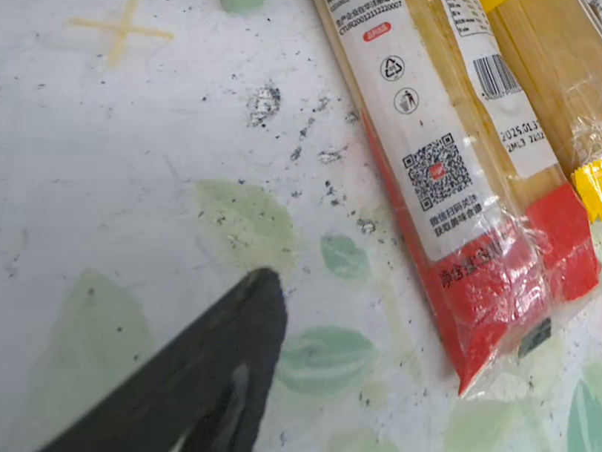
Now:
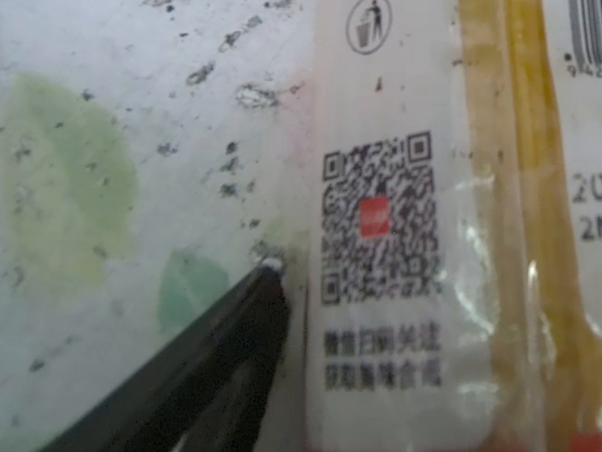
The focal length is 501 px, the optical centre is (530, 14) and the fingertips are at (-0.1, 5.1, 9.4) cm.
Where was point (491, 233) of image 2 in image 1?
[482, 158]
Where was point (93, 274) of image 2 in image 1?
[287, 261]
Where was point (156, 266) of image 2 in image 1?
[316, 247]
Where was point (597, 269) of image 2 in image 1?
[516, 159]
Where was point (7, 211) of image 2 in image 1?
[228, 249]
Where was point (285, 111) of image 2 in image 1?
[345, 159]
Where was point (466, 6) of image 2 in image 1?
[446, 84]
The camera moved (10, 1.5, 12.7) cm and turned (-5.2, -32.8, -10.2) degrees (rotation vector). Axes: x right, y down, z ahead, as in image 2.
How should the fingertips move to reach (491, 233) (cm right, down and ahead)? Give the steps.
Same point in image 1: (482, 158)
Lens distortion: small
Corrected for the turn = (482, 158) rotated by (5.2, 32.8, 10.2) degrees = (760, 137)
Shift in x = 760 - 491 = 269 px
Pixels from centre = 760 - 530 = 230 px
Depth = (focal length * move right - pixels from centre * move ahead) / shift = (501 * 10 - 230 * 12.7) / 269 = (5010 - 2921) / 269 = 2089 / 269 = 7.8 cm
Right of the camera: about -0.6 cm
Down from the camera: about 3.2 cm
Offset = (right, down, depth) - fingertips = (-0.6, 3.2, 7.8) - (-0.1, 5.1, 9.4) = (-0.5, -1.9, -1.6) cm
Between the fingers? no
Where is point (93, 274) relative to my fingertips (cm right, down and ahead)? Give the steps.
Same point in image 1: (287, 261)
Lens distortion: small
Corrected for the turn = (287, 261) rotated by (5.2, 32.8, 10.2) degrees = (562, 167)
Shift in x = 562 - 93 = 469 px
Pixels from centre = 562 - 530 = 32 px
Depth = (focal length * move right - pixels from centre * move ahead) / shift = (501 * 10 - 32 * 12.7) / 469 = (5010 - 406.4) / 469 = 4603.6 / 469 = 9.8 cm
Right of the camera: about -8.6 cm
Down from the camera: about 4.8 cm
Offset = (right, down, depth) - fingertips = (-8.6, 4.8, 9.8) - (-0.1, 5.1, 9.4) = (-8.5, -0.3, 0.4) cm
Between the fingers? no
